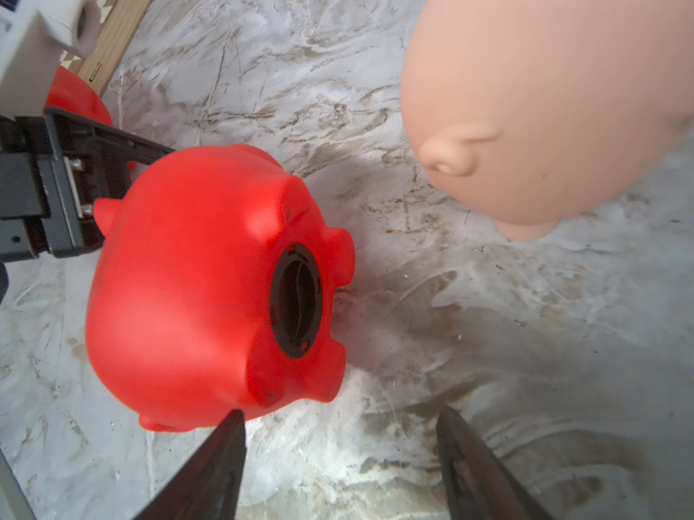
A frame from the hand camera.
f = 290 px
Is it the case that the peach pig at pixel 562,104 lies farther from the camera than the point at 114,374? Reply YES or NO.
NO
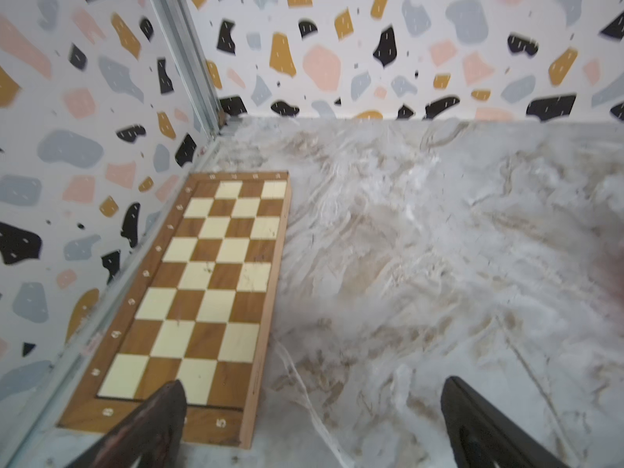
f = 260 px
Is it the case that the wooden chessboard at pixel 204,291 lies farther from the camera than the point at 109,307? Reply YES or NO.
NO
